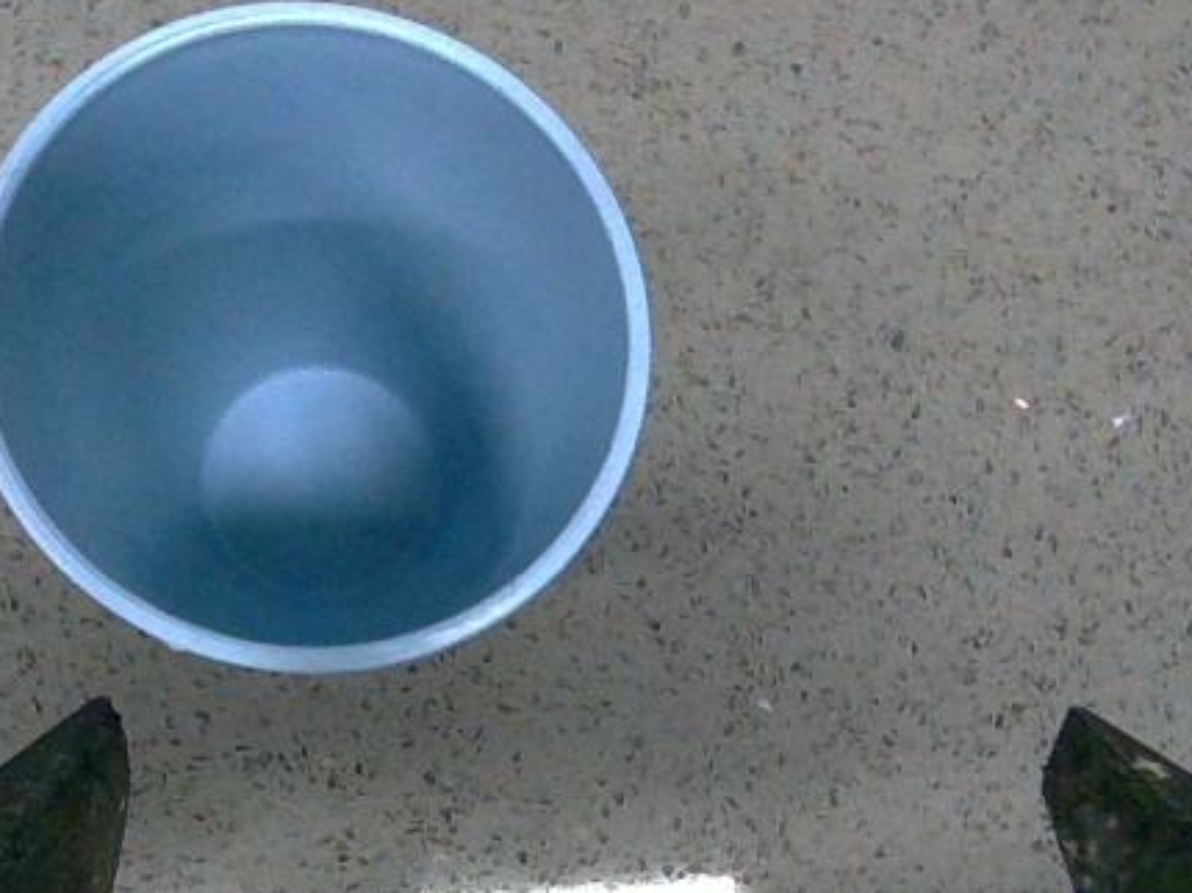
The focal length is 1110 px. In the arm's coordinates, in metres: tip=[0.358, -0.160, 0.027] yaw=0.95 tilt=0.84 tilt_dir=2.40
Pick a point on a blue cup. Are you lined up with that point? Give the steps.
Blue cup: at (309, 328)
Where the gripper would land if lowered straight down: (435, 823)
Offset right in the picture ≈ -0.031 m
Offset up in the picture ≈ 0.090 m
Picture right, in the arm's axes = (cos(yaw), sin(yaw)) = (cos(0.95), sin(0.95)) = (0.582, 0.813)
Picture up, in the arm's axes = (-sin(yaw), cos(yaw)) = (-0.813, 0.582)
Move = offset right · picture right + offset up · picture up = -0.031 · (0.582, 0.813) + 0.090 · (-0.813, 0.582) = (-0.091, 0.027) m
Target = tip + move = (0.358, -0.160) + (-0.091, 0.027) = (0.267, -0.133) m
Length of the move = √((-0.091)² + 0.027²) = 0.095 m
Lined up (within 0.02 m)? 0.095 ≥ 0.02, so no
